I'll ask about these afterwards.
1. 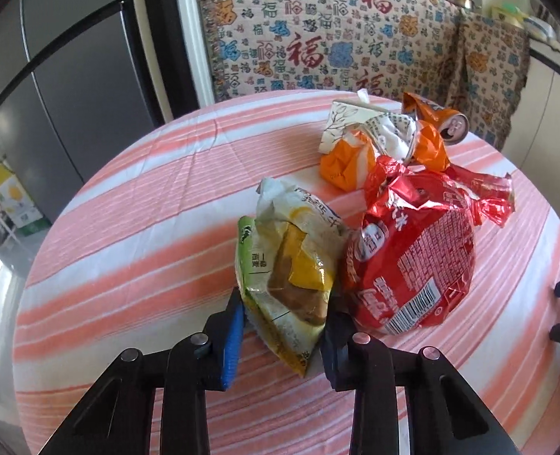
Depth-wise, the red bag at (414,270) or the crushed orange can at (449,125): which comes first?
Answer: the red bag
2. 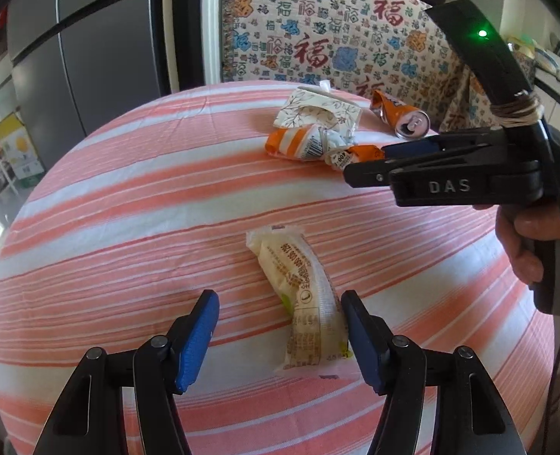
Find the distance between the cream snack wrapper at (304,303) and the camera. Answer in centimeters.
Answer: 10.9 centimeters
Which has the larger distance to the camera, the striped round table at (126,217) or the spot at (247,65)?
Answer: the spot at (247,65)
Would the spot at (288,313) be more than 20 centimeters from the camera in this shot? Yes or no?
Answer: no
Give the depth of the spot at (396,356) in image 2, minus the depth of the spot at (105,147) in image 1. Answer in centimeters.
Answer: -72.0 centimeters
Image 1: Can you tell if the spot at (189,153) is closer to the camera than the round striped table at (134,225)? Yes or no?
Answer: no
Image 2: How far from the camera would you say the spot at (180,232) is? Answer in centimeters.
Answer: 16.2 centimeters
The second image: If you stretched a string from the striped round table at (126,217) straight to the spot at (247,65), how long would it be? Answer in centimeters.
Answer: 80.6 centimeters
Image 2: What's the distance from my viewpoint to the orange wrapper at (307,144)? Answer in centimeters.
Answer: 19.9 centimeters
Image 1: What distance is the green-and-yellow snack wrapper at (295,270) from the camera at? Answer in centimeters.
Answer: 9.9 centimeters
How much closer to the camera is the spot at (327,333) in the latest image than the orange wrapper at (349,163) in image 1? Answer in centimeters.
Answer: 7.3 centimeters
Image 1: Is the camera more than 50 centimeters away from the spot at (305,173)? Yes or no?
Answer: no
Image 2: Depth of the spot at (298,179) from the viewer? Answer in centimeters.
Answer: 20.8 centimeters
